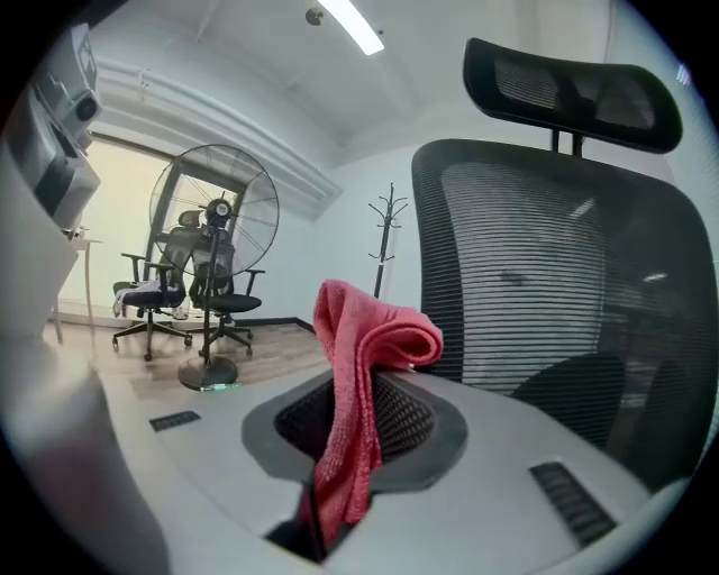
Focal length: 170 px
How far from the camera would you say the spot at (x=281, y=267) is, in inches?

89 inches

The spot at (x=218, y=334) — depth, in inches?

48 inches

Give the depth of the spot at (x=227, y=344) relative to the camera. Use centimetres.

136 centimetres

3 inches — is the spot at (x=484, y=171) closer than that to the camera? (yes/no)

No

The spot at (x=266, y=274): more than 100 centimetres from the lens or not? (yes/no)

Yes

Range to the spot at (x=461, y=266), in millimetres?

144 millimetres

